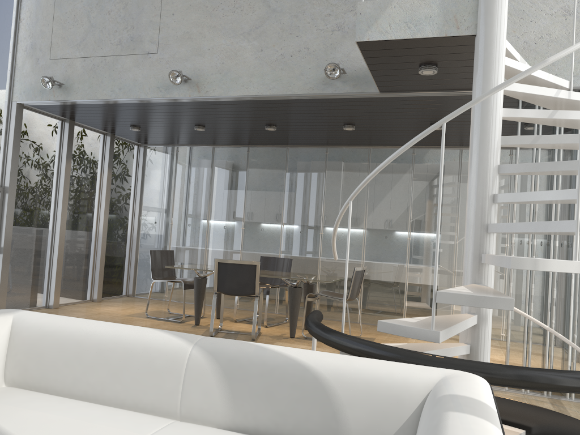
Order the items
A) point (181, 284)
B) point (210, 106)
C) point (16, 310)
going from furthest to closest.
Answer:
1. point (181, 284)
2. point (210, 106)
3. point (16, 310)

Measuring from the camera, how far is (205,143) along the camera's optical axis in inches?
330

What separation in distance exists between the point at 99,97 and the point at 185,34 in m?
1.28

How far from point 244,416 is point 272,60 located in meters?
4.00

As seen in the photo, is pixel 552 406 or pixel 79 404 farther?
pixel 552 406

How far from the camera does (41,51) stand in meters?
6.25

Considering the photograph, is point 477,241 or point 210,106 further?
point 210,106

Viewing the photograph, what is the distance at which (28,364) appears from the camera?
8.28ft

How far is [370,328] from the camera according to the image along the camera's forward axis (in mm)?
7255

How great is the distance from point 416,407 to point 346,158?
19.9 feet

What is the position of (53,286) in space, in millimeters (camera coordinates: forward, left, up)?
(7099, 3342, -973)

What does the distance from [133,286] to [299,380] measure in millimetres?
7312

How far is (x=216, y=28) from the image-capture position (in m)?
5.50

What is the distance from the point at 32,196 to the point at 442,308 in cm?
591

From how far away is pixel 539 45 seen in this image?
14.7 feet

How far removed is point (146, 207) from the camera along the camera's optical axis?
887 cm

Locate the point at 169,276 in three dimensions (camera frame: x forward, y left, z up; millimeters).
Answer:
(7284, 1745, -858)

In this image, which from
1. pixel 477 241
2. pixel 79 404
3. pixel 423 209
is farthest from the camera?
pixel 423 209

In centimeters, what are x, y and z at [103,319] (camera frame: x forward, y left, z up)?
(655, 244, -133)

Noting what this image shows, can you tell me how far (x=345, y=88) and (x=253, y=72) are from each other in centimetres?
103

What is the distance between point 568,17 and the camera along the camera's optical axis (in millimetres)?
4422

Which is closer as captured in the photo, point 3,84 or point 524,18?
point 524,18

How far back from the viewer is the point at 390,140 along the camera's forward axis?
281 inches
